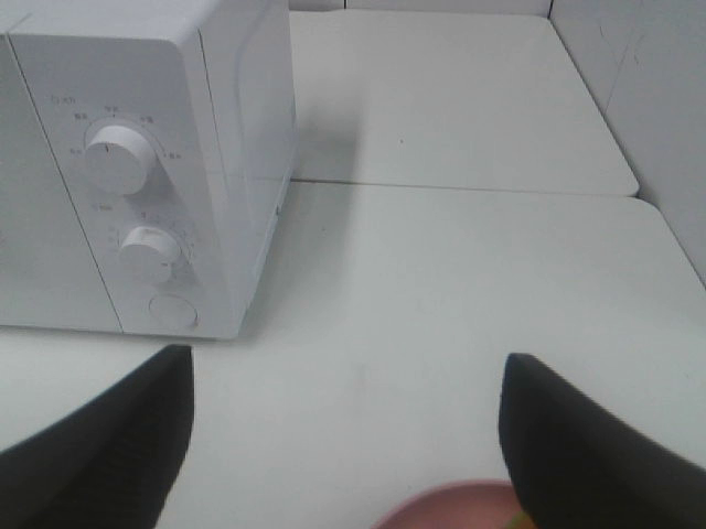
The gripper, to aim squarely at the round pink plate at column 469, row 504, must move in the image down.
Compared with the jaws, the round button at column 121, row 159 is off to the left.
The forward distance from the fingertips along the tool axis to the round pink plate is 154 mm.
